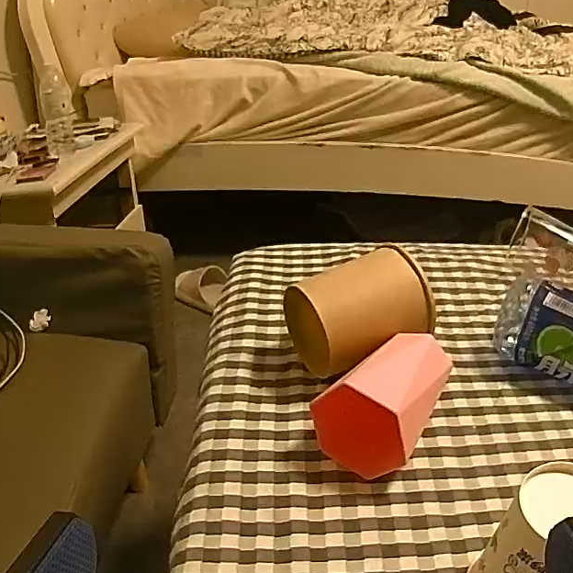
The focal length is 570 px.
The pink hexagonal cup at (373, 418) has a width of fifty-eight millimetres.
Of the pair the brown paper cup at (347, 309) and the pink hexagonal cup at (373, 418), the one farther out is the brown paper cup.
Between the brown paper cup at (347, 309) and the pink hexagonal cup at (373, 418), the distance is ninety-five millimetres.
